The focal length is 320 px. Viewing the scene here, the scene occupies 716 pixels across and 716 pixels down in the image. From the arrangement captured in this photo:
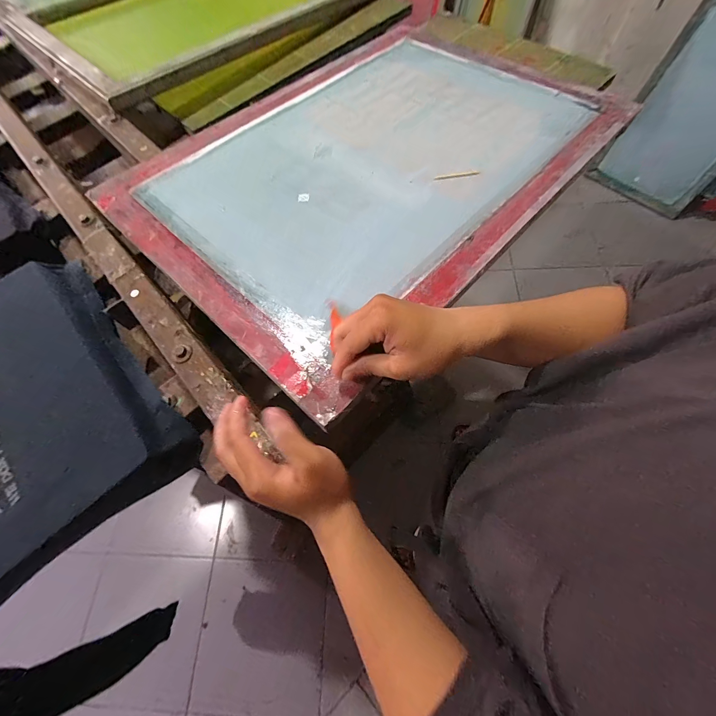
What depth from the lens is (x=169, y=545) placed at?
3.751 feet

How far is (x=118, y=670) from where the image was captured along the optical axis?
0.702 metres

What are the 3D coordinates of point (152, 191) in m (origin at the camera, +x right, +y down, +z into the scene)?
(-0.270, -0.218, 0.426)

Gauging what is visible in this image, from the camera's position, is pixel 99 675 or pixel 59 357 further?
pixel 99 675

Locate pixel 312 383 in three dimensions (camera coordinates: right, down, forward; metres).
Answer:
(-0.042, 0.023, 0.296)

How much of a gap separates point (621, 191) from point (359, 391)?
6.192ft

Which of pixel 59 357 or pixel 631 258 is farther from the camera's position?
pixel 631 258

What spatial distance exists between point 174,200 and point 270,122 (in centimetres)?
20.7

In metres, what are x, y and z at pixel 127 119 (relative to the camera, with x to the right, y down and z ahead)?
(-0.395, -0.408, 0.556)

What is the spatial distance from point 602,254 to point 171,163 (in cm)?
187.3

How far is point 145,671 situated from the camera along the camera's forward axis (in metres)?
0.932

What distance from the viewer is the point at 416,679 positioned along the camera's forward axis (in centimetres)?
21.9

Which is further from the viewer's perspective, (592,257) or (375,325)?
(592,257)

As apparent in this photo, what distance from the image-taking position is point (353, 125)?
19.63 inches

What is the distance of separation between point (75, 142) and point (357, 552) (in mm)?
1038

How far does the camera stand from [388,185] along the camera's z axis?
0.421 meters

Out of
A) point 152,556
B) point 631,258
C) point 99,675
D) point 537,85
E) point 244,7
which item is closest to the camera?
point 537,85

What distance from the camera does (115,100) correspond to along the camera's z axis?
0.538 m

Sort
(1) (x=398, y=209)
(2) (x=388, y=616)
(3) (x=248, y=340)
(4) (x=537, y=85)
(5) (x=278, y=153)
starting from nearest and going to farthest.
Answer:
(2) (x=388, y=616)
(3) (x=248, y=340)
(1) (x=398, y=209)
(5) (x=278, y=153)
(4) (x=537, y=85)

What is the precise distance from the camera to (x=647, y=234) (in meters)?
1.492

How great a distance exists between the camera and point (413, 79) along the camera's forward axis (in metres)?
0.536

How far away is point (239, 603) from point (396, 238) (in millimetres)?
1219

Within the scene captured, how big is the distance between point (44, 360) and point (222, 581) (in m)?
0.984
